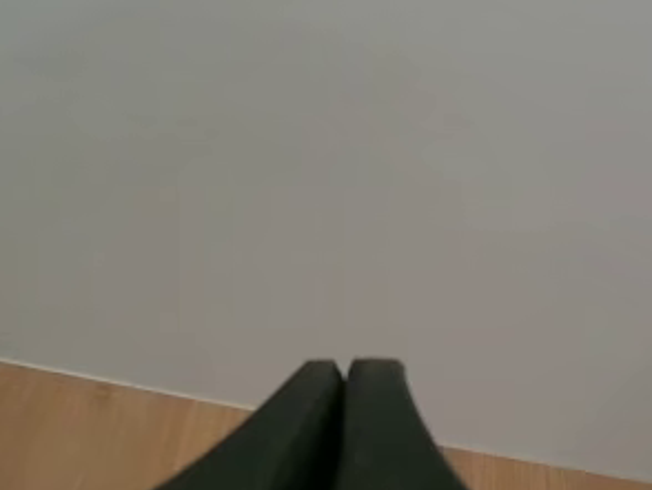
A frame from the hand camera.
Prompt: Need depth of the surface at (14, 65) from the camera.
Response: 16.9 in

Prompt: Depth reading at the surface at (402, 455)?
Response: 3.5 in

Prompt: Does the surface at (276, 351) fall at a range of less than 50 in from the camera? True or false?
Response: true

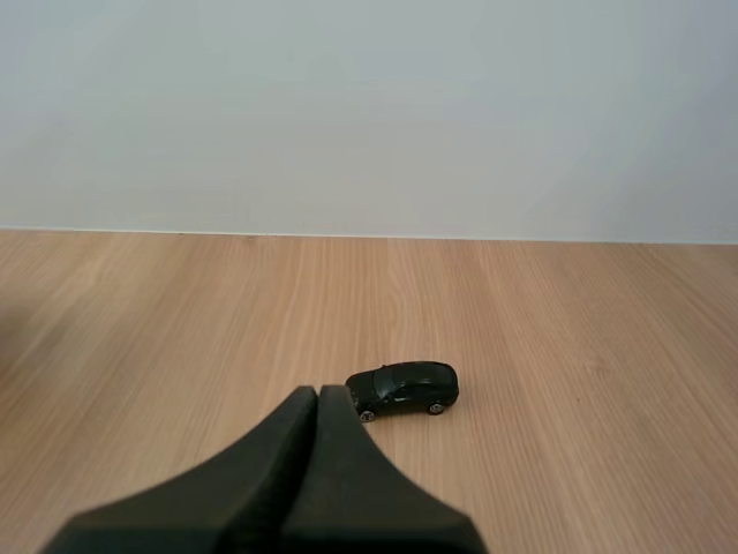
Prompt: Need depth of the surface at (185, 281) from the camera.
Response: 14.6 in

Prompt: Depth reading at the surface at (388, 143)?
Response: 14.8 in

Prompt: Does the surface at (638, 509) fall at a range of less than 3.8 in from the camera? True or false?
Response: false

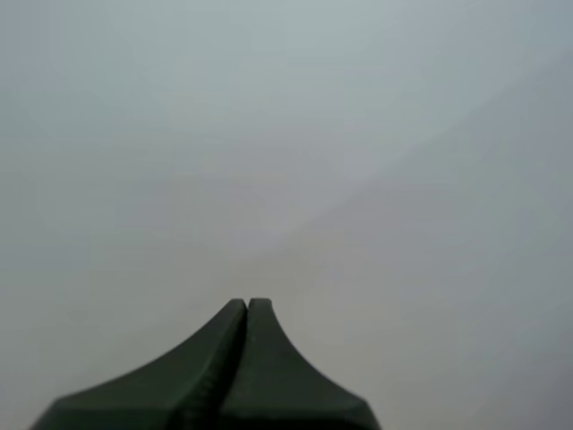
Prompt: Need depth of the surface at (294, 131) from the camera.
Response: 9.7 in

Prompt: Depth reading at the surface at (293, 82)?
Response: 9.3 in

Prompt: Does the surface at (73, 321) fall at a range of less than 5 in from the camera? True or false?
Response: false

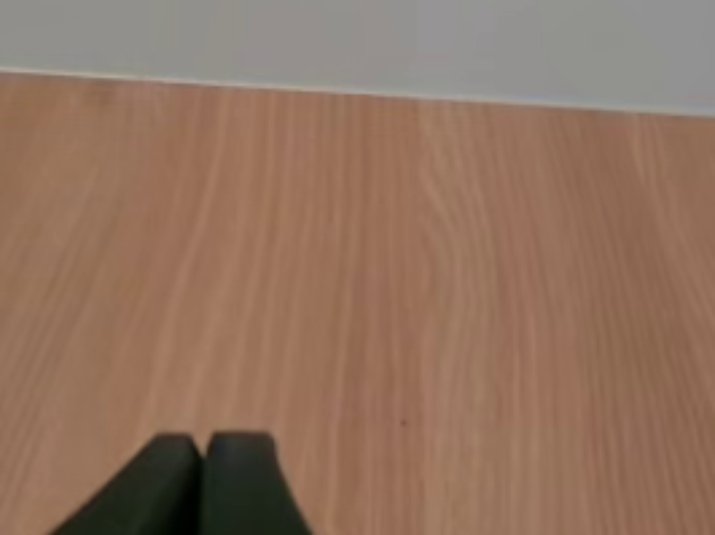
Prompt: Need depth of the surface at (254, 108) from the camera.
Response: 16.4 in

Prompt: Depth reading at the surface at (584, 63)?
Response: 16.3 in

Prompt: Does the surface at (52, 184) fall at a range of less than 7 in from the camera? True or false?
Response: false

